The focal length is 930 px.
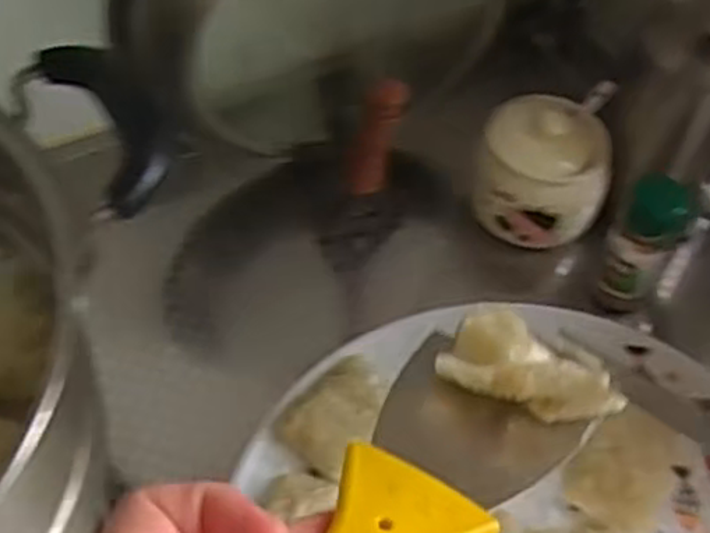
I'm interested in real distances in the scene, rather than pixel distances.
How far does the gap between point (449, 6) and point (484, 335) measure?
0.407 metres

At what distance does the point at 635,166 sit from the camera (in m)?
0.744

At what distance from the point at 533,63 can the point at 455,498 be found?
2.176 feet

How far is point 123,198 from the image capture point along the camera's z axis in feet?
1.292

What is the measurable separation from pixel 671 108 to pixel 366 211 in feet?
0.817

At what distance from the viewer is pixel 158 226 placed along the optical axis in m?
0.820

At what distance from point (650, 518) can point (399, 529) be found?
1.294ft

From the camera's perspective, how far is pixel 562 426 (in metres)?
0.342

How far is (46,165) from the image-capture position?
0.427 meters

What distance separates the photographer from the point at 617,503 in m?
0.619

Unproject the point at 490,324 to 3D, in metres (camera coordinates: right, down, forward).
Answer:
(0.053, 0.023, 0.363)

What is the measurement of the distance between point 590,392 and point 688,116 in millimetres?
429

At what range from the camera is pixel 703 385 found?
2.220 feet

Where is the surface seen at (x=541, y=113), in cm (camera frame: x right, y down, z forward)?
(14.5, -11.8, 72.0)

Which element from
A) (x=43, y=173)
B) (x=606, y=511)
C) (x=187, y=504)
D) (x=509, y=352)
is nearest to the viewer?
(x=187, y=504)

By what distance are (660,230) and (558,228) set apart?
0.294 ft

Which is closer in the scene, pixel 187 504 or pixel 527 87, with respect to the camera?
pixel 187 504

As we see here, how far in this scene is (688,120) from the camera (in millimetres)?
695

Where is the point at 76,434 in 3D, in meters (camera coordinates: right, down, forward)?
(-0.135, 0.081, 0.450)

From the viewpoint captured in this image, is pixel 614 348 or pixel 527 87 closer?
pixel 614 348

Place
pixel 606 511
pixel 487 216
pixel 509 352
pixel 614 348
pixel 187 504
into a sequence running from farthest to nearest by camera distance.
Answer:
1. pixel 487 216
2. pixel 614 348
3. pixel 606 511
4. pixel 509 352
5. pixel 187 504

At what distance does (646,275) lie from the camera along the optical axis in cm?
68.8

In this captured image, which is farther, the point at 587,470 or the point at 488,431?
the point at 587,470
